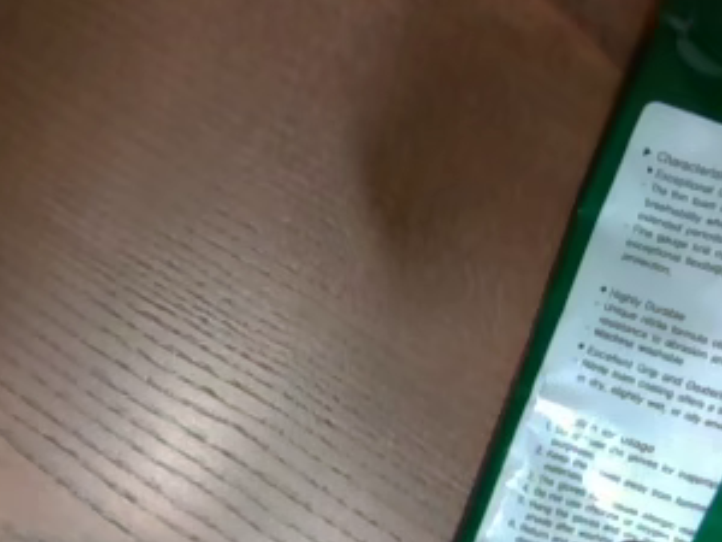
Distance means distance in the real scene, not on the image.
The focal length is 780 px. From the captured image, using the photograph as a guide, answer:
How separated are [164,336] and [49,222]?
1.83 inches

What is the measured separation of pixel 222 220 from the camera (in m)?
0.214

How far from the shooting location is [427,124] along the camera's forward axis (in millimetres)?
208

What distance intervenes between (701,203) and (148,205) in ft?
0.465

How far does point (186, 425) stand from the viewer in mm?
221

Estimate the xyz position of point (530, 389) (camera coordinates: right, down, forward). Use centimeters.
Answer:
(4.3, 3.1, 20.6)

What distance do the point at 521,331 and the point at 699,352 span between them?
42 millimetres

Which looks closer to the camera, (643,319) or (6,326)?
(643,319)

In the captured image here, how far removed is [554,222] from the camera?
209 mm

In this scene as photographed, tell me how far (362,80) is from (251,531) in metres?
0.131

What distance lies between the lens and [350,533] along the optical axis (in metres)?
0.222

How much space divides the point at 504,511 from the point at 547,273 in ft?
0.208

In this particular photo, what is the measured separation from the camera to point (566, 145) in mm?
207

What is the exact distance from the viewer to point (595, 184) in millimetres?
204

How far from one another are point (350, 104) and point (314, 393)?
7.9cm

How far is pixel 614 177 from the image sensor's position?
7.97 inches

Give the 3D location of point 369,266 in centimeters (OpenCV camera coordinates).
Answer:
(0.2, -0.1, 21.3)

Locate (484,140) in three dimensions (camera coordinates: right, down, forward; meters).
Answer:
(0.031, -0.033, 0.208)

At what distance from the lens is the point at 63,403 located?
0.222m
